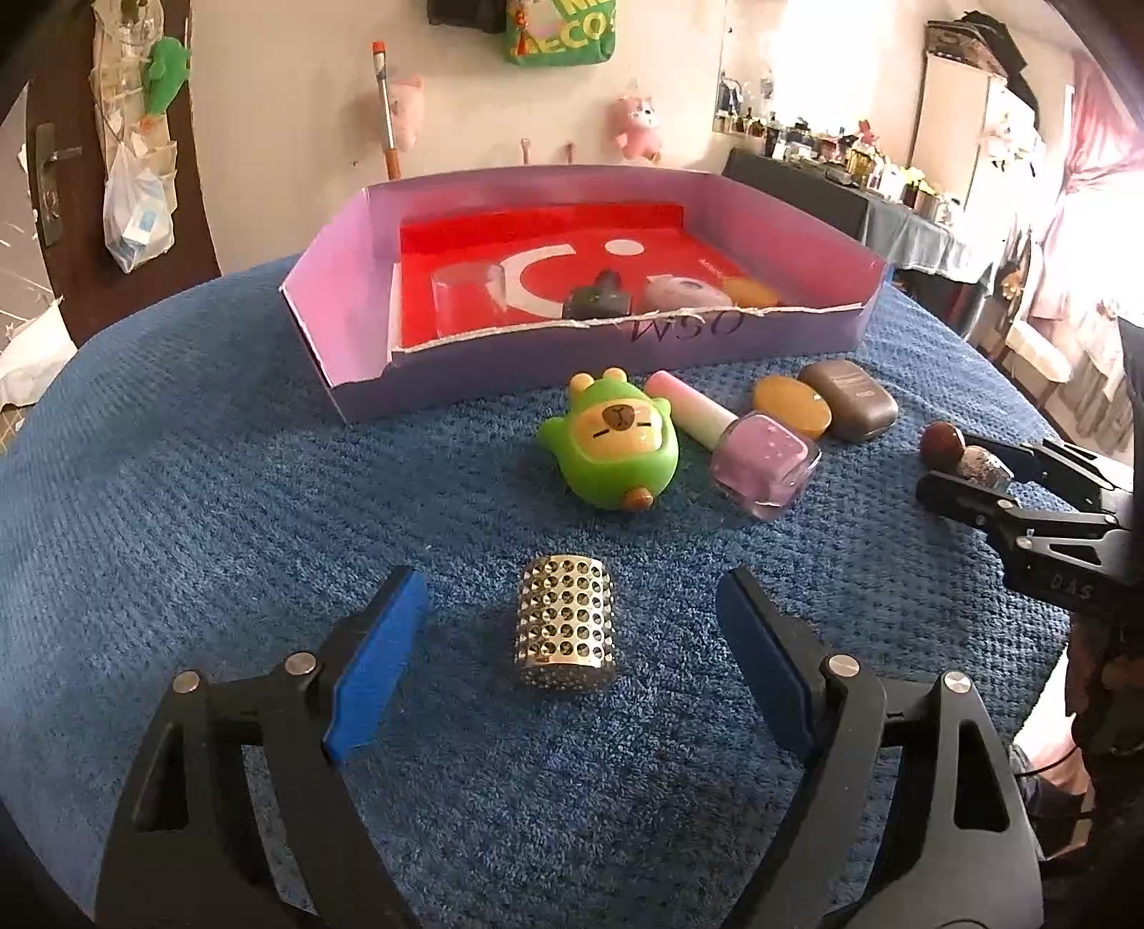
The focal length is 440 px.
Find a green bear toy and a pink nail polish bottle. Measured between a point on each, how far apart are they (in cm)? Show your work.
Green bear toy: pixel (613, 446), depth ≈ 13.3 cm
Pink nail polish bottle: pixel (760, 462), depth ≈ 14.4 cm
Gap across the image ≈ 5.4 cm
Depth gap = 14.4 - 13.3 = 1.1 cm
Straight-line distance = sqrt(gap across the image^2 + depth gap^2) = sqrt(5.4^2 + 1.1^2) = 5.5 cm
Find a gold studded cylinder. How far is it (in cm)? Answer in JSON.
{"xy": [565, 649], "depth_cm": 9.4}
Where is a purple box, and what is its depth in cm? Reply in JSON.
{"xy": [343, 288], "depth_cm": 20.1}
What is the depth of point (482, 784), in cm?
8.6
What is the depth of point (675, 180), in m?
0.337
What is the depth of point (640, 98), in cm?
104.8
